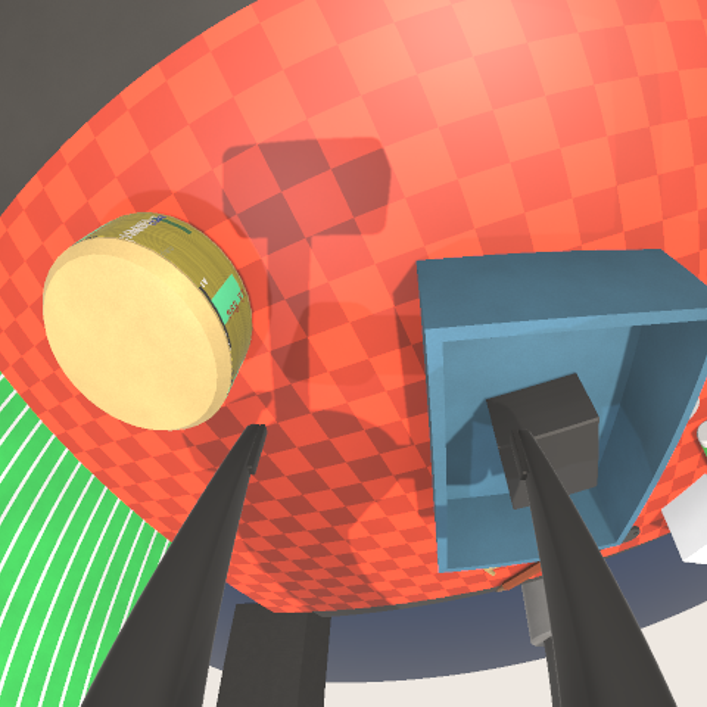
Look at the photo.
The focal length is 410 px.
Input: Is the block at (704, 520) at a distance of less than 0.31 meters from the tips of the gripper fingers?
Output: Yes.
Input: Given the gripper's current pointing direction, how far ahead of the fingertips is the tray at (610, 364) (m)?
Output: Approx. 0.029 meters.
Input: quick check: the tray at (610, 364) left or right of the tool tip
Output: Right.
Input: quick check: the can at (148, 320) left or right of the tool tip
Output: Left.
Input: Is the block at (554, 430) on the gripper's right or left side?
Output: Right.
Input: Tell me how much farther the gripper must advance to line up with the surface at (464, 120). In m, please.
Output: Approx. 0.033 meters.
